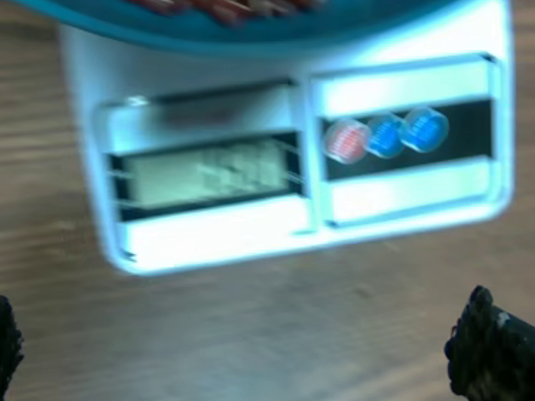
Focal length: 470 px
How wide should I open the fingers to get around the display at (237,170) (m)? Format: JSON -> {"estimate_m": 0.019}
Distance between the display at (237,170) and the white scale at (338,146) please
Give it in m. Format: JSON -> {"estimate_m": 0.037}
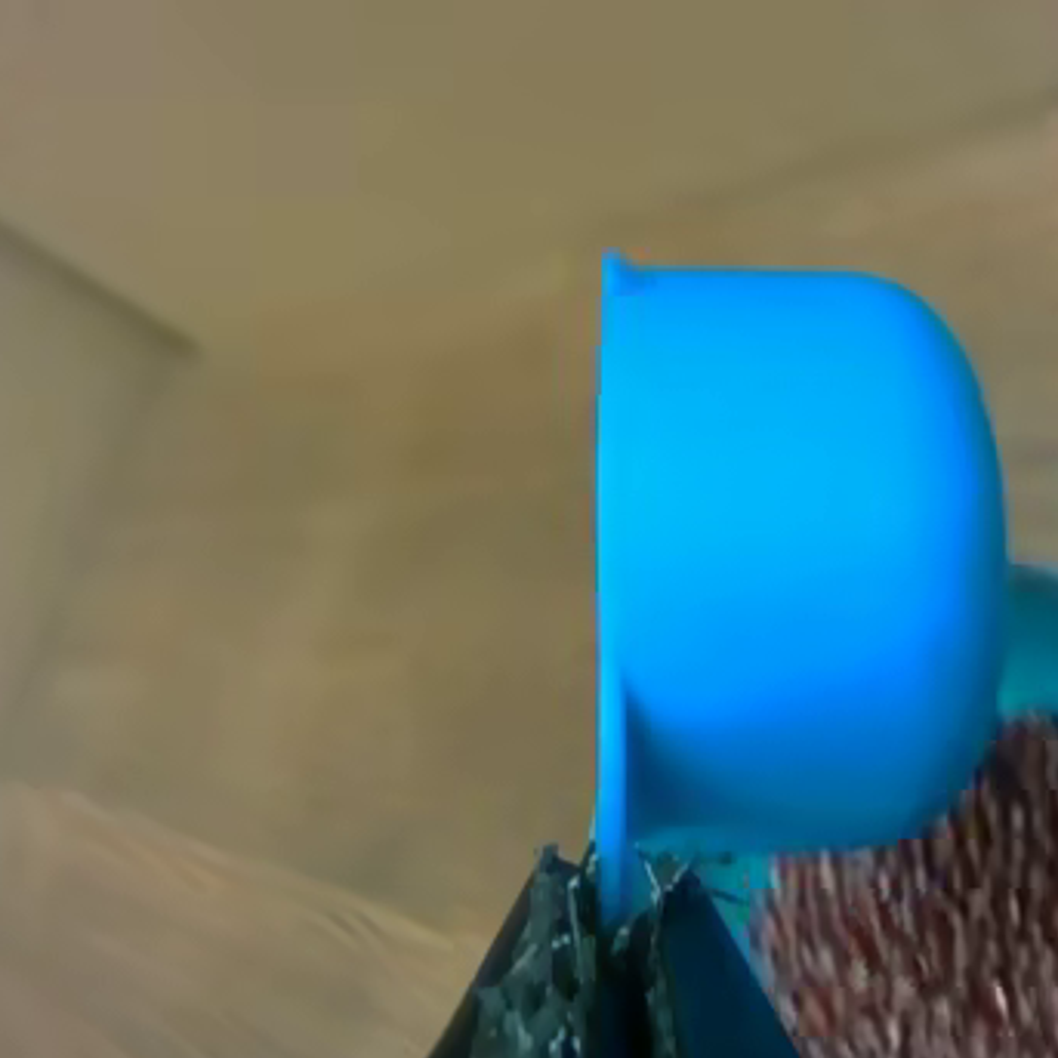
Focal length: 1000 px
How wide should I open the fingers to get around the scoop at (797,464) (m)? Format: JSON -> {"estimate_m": 0.045}
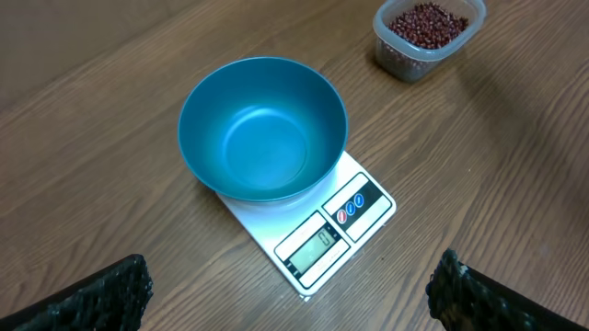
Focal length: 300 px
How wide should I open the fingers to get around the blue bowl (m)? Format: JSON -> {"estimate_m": 0.166}
